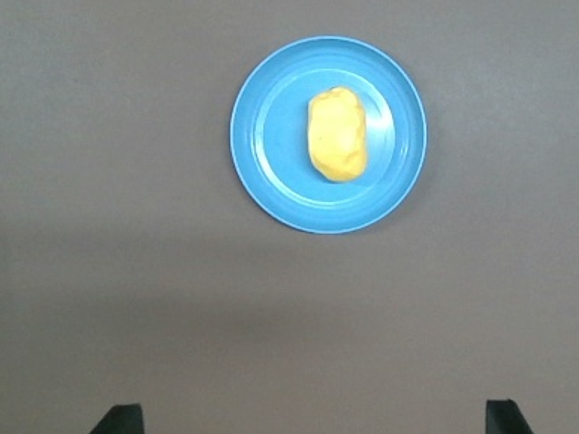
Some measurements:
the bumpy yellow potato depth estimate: 55 cm
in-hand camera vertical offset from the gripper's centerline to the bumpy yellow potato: up: 9 cm
